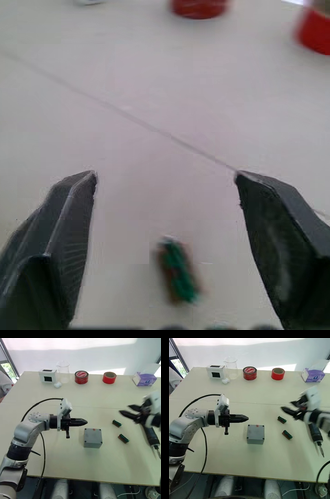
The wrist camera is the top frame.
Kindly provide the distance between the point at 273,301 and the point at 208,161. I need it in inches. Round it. 8
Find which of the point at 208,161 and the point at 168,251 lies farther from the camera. point at 208,161
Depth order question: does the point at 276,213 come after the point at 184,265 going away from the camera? No
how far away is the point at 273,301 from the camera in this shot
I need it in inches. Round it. 3
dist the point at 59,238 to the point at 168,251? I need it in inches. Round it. 6
